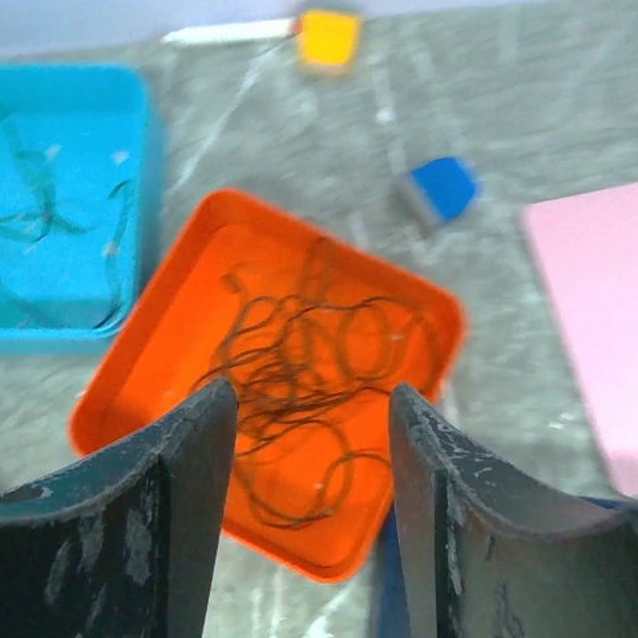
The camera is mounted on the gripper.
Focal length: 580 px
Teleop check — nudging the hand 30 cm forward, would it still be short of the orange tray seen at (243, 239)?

No.

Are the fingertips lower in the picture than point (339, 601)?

No.

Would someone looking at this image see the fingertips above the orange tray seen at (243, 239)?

No.

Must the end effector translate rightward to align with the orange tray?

No.

